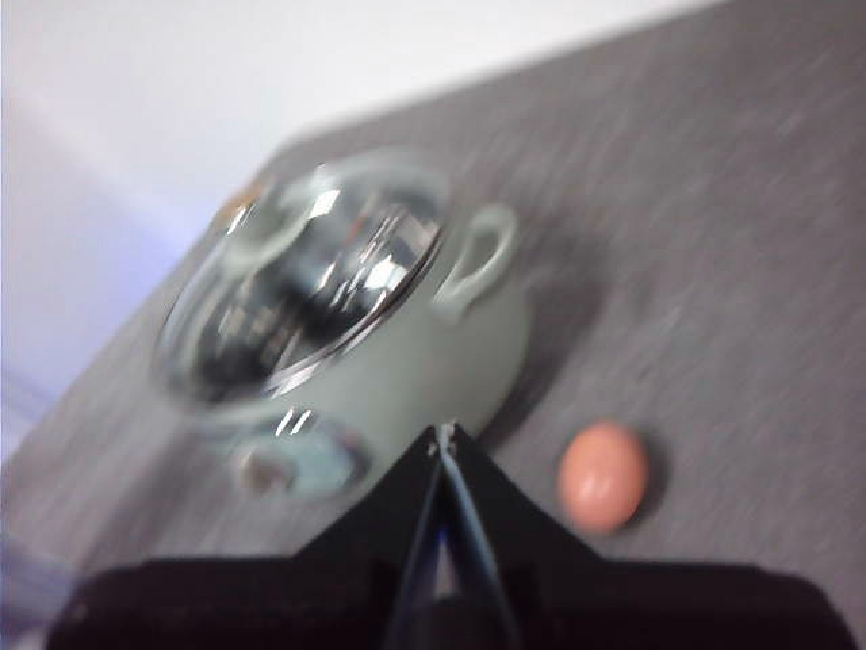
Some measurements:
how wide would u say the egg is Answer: 4.8 centimetres
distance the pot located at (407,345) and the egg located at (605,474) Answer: 12.4 centimetres
